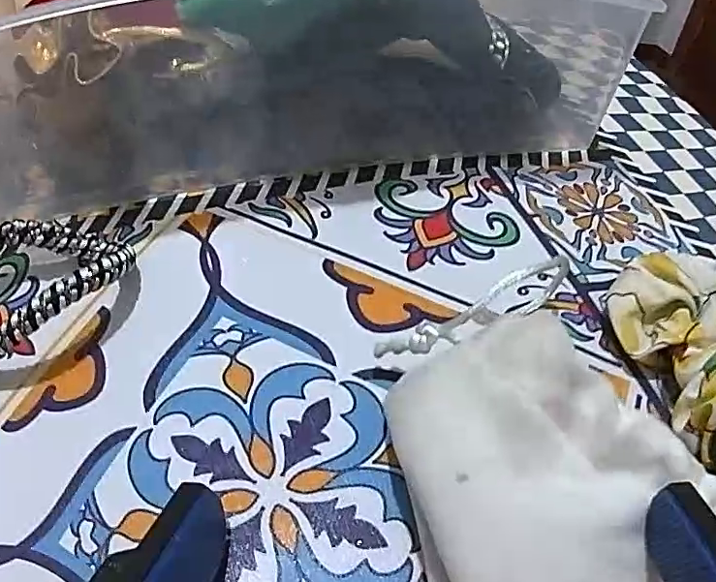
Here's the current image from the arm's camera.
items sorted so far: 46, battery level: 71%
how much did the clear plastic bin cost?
can't tell from the photo
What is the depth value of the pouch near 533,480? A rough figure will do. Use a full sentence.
Judging by eye, the pouch near 533,480 is 106 mm from the camera.
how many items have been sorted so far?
46 items have been sorted so far.
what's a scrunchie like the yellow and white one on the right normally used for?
it's normally used for tying hair back.
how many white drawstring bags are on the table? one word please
one
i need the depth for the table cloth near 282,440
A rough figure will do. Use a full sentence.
Seen from the camera, the table cloth near 282,440 lies at a depth of 136 mm.
